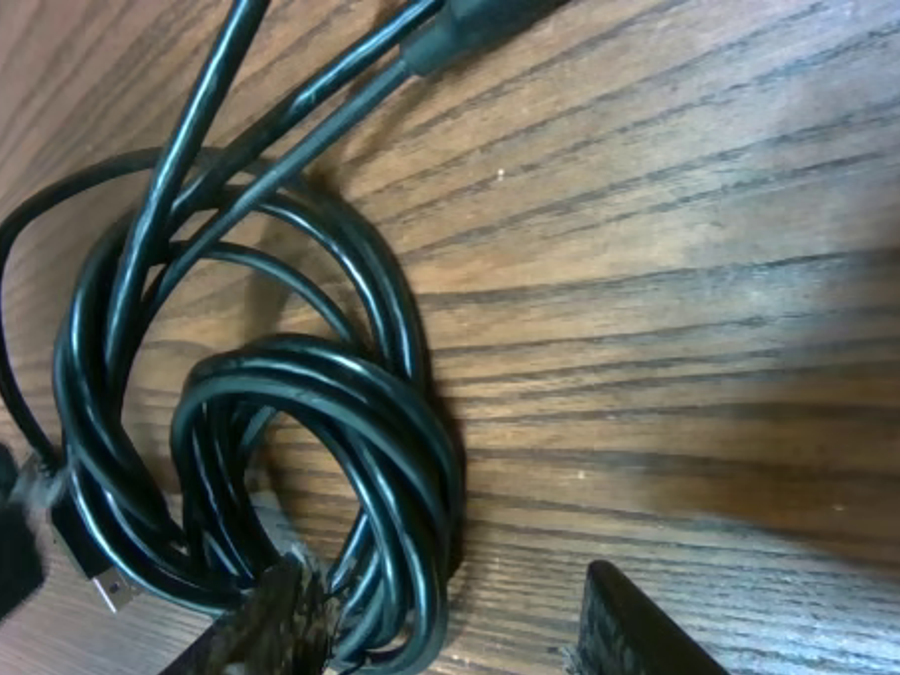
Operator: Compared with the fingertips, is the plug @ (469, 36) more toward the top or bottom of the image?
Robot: Top.
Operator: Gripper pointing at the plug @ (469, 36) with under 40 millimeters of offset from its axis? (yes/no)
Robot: No.
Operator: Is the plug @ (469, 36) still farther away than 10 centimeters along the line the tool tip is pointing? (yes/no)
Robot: No.
